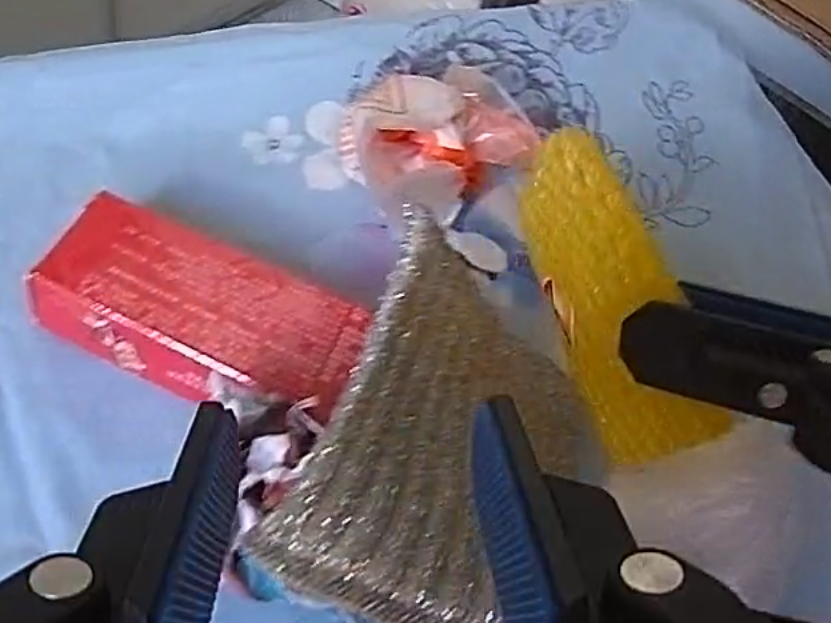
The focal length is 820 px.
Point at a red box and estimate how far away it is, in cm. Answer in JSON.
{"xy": [192, 314], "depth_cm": 22.7}
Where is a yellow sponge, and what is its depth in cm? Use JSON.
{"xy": [600, 266], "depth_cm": 17.9}
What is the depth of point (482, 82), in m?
0.295
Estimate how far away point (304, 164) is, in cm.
30.6
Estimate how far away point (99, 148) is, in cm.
29.2
